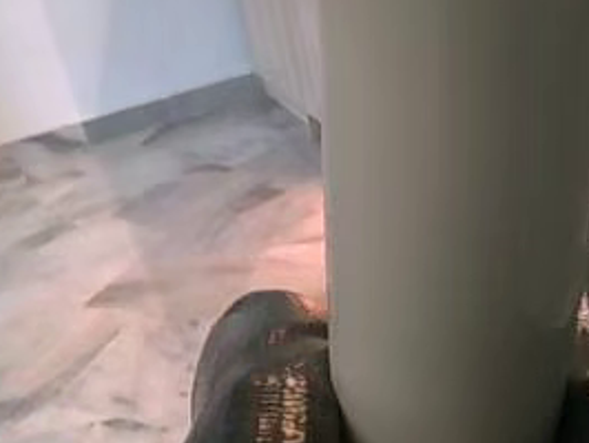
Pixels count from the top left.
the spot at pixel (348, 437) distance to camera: 74 millimetres
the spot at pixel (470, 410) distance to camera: 67 millimetres
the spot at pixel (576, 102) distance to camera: 61 millimetres
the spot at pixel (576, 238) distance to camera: 66 millimetres
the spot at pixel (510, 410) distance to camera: 68 millimetres
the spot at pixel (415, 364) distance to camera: 67 millimetres
